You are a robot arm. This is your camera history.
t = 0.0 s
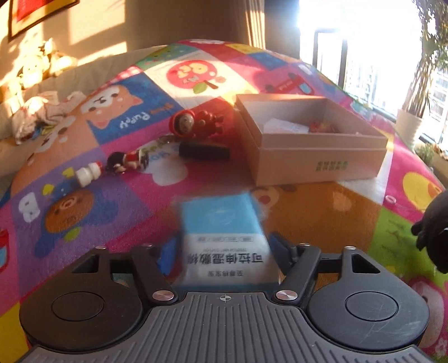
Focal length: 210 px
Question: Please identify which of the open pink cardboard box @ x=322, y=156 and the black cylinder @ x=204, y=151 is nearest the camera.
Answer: the open pink cardboard box

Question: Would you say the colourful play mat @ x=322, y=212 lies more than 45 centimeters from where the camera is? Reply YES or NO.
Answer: NO

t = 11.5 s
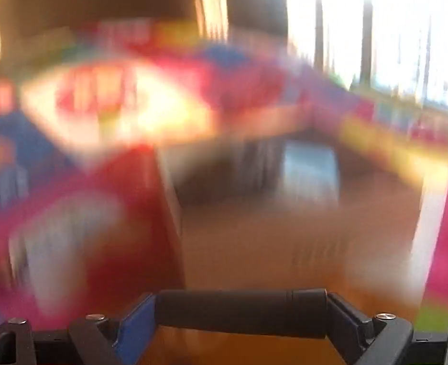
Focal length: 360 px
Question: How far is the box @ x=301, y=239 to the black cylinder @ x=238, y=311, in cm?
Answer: around 11.7 centimeters

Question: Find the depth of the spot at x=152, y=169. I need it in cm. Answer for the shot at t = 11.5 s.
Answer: around 44.3 centimeters

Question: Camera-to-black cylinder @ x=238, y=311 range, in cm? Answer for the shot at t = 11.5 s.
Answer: around 13.4 centimeters

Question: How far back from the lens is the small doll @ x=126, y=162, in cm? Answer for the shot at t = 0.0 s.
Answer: around 27.1 centimeters

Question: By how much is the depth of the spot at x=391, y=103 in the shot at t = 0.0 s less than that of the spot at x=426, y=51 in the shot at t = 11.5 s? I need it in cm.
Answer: 49.3 centimeters

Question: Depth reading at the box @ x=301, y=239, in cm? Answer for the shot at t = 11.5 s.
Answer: around 24.0 centimeters

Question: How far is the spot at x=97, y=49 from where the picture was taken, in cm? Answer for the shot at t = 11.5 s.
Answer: around 60.1 centimeters

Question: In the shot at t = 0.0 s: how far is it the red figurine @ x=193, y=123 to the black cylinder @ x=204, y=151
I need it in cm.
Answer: around 7.3 centimeters

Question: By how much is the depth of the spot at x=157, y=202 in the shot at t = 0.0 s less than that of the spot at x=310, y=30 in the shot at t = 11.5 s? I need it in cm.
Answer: 313.1 centimeters

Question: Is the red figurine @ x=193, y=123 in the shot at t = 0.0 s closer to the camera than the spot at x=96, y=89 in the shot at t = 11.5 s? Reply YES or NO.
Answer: YES

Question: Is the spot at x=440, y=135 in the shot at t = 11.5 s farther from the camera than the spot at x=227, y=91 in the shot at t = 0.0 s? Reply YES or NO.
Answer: YES

